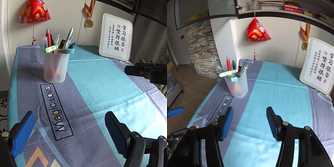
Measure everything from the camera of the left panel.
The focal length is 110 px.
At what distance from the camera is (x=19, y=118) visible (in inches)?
7.25

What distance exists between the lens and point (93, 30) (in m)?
0.769

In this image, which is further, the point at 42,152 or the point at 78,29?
the point at 78,29

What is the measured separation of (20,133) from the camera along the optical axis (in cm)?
7.2

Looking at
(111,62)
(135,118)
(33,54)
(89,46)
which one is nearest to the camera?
(135,118)

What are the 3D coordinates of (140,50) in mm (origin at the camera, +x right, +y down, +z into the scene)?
(565, -318, 902)

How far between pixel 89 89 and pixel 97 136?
0.142 metres

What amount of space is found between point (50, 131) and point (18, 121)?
0.071m

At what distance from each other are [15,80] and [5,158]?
0.272 m

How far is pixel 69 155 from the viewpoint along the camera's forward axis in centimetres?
15.9

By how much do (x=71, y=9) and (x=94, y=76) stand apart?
21.08 inches

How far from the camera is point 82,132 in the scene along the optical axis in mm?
204

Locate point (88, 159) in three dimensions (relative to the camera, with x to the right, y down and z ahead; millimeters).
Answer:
(14, 140, 161)

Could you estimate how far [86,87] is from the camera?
317 millimetres

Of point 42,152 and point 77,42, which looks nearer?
point 42,152

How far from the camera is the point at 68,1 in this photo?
21.43 inches

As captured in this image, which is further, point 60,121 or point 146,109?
point 146,109

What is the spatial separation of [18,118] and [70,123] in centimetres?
11.1

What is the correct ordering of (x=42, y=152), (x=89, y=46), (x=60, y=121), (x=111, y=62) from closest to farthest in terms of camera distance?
(x=42, y=152)
(x=60, y=121)
(x=111, y=62)
(x=89, y=46)

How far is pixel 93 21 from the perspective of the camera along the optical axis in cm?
71.6

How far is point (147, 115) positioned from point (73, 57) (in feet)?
1.189

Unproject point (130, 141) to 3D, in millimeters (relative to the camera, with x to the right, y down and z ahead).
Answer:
(39, 46, 71)

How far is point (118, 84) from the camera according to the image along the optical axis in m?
0.368
